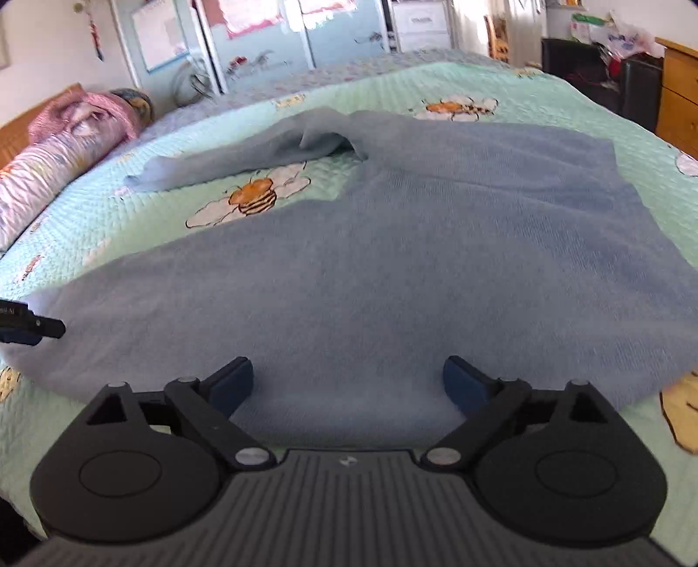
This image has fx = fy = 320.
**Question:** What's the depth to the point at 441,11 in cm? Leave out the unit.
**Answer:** 159.3

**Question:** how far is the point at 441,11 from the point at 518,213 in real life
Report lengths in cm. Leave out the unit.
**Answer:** 237.5

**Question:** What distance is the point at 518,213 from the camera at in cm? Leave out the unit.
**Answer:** 18.6

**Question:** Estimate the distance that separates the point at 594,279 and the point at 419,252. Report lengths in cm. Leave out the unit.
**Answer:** 10.6

